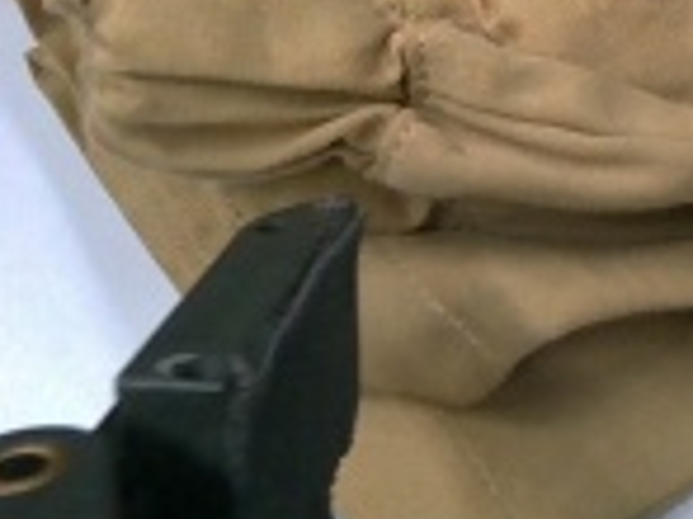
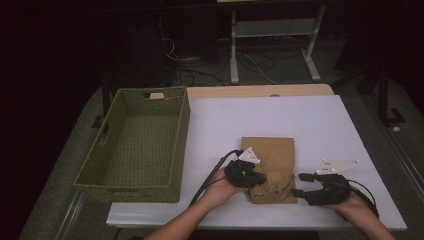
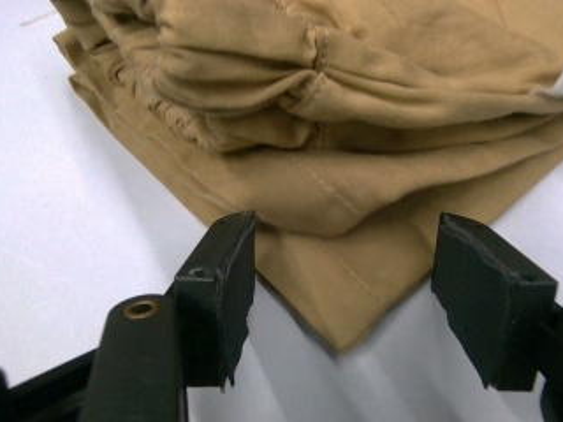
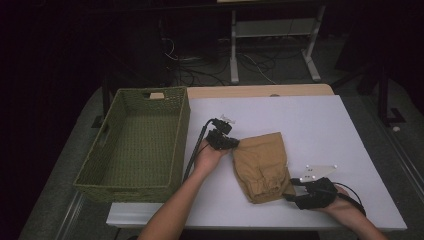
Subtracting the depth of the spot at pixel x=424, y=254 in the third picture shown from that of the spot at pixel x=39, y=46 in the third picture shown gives seven centimetres.
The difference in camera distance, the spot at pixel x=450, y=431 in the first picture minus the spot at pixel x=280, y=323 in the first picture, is five centimetres.
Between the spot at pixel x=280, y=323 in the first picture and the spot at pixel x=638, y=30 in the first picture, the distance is five centimetres.
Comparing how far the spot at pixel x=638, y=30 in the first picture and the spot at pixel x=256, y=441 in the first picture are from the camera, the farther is the spot at pixel x=638, y=30 in the first picture.
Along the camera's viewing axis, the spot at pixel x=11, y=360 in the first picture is eighteen centimetres out.
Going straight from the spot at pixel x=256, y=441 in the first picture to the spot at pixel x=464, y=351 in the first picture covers five centimetres.
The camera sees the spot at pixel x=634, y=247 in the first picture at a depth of eleven centimetres.
